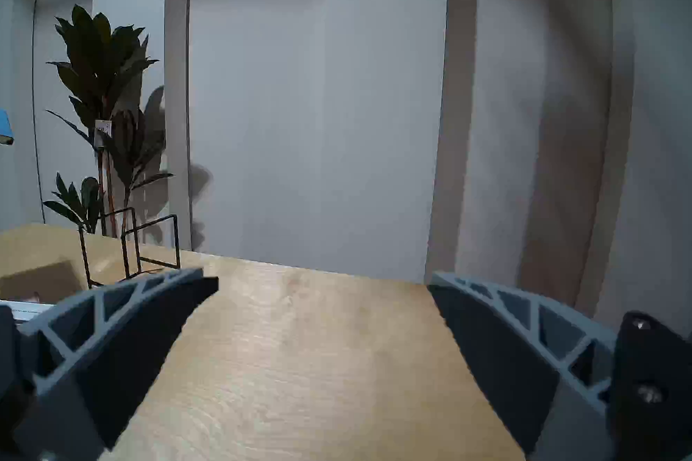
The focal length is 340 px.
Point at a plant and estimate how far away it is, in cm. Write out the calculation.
Location: (81, 209)
Endpoints: (58, 189), (101, 209)
Apparent size = sqrt((101 - 58)^2 + (209 - 189)^2) = 47 px
True size ≈ 23.0 cm
Distance from the camera = focal length * true size / apparent size = 340 * 23.0 / 47 = 166.4 cm
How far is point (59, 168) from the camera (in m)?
2.098
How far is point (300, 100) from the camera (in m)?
1.661
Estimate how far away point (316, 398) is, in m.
0.378
